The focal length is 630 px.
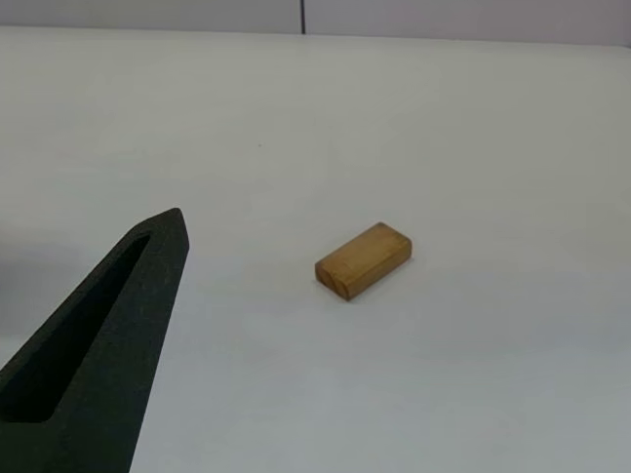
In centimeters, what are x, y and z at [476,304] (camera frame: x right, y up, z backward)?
(9.7, -4.1, -37.0)

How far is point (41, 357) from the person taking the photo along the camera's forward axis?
0.284 ft

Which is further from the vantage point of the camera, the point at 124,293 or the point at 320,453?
the point at 320,453

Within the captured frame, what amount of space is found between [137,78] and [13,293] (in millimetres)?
295

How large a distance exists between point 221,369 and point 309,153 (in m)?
0.220

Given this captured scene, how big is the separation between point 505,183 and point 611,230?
0.085m

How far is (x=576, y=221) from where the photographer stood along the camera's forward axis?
428mm

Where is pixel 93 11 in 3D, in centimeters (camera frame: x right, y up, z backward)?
(-23.7, 24.3, -70.6)

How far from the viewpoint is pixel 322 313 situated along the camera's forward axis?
37.1 centimetres

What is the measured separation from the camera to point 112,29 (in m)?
0.720

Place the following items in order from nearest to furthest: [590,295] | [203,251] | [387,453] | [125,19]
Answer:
[387,453] → [590,295] → [203,251] → [125,19]

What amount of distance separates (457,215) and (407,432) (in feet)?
0.601

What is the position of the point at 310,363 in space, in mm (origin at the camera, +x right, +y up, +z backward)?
(-2, -69, -342)

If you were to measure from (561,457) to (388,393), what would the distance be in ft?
0.294

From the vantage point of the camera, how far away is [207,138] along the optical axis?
1.744 ft

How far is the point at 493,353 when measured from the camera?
0.341 metres

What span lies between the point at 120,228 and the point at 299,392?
0.188 meters

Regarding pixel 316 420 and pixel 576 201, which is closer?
pixel 316 420

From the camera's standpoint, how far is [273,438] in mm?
307

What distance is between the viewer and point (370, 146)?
513 mm

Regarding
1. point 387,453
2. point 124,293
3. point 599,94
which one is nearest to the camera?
point 124,293

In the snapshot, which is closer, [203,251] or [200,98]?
[203,251]

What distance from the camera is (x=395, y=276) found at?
393mm
